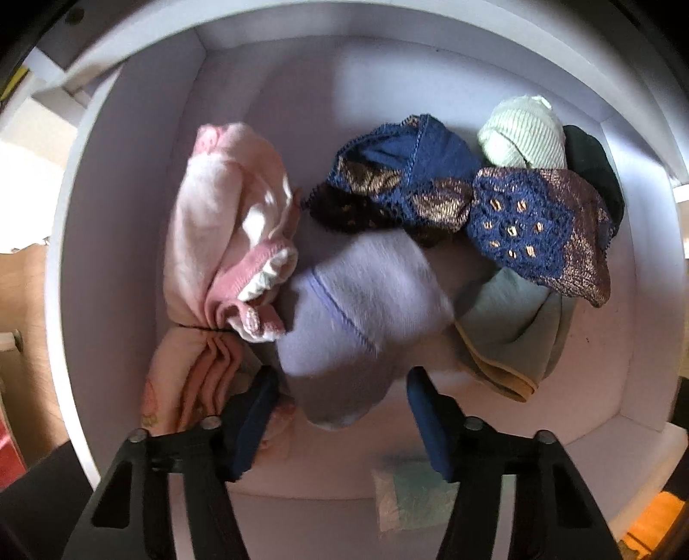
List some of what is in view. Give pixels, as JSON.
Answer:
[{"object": "white drawer", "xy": [129, 207]}, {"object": "pale green ribbed roll", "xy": [521, 133]}, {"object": "pink garment", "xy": [223, 215]}]

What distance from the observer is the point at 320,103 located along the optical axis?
0.437 ft

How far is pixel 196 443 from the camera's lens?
0.06m

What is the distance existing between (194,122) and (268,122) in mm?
58

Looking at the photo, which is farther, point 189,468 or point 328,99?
point 328,99

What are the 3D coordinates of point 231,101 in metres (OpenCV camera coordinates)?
(-0.076, -0.133, 0.133)

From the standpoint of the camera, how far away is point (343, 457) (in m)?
0.16

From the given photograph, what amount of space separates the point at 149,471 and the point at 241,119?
0.19 metres

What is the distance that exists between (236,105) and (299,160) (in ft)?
0.23

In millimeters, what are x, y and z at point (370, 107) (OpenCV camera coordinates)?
(18, -117, 133)

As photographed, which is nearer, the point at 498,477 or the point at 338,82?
the point at 498,477

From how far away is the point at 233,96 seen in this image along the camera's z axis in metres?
0.13

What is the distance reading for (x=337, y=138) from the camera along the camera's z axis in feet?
0.44

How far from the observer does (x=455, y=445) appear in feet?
0.22

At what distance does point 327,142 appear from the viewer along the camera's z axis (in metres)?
0.13

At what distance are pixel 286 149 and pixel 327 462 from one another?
20.2 cm

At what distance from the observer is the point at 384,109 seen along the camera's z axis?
13.3 cm
